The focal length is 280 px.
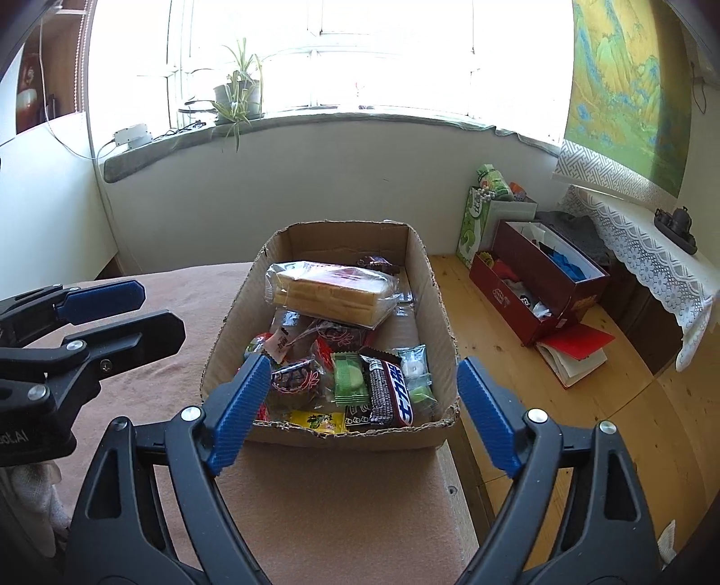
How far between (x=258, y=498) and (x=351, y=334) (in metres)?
0.156

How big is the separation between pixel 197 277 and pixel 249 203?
0.407 m

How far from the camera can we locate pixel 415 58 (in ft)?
3.504

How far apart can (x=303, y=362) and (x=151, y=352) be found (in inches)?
5.11

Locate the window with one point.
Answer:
[314,59]

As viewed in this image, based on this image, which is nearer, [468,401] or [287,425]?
[468,401]

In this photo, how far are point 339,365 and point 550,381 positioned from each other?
55.0 cm

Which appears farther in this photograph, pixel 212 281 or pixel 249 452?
pixel 212 281

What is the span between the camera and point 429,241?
86.6cm

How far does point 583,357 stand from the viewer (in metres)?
0.447

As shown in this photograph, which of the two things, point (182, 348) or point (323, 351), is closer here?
point (323, 351)

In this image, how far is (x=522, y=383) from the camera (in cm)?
49.9

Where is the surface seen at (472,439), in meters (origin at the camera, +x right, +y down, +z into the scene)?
(0.194, 0.272, 0.402)

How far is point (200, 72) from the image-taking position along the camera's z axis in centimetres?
95.0

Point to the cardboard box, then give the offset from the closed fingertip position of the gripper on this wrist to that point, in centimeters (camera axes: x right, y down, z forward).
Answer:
(431,288), offset (6.3, -3.3, 11.7)

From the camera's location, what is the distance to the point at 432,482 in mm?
155

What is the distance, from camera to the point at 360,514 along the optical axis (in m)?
0.141

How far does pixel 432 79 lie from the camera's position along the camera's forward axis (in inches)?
45.30

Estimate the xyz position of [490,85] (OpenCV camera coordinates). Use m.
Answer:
(0.747, -1.151, 1.174)
